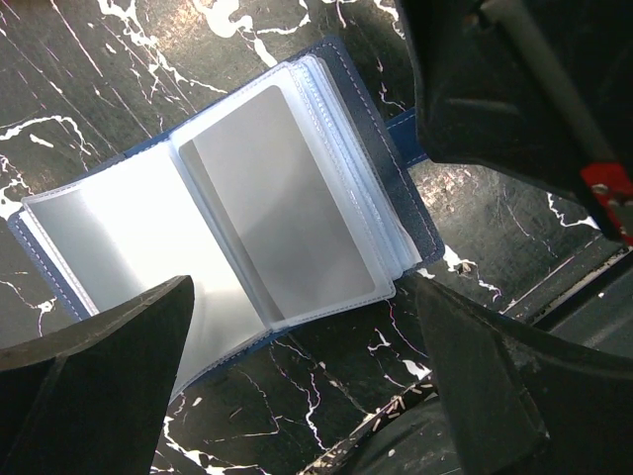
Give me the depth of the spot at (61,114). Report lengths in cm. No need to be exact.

about 17 centimetres

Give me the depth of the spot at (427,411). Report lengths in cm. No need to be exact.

about 19 centimetres

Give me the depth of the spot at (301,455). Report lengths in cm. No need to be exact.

about 19 centimetres

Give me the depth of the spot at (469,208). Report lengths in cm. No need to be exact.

about 17 centimetres

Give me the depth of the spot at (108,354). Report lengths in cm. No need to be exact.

about 9 centimetres

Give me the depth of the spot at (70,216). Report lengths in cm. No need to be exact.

about 15 centimetres

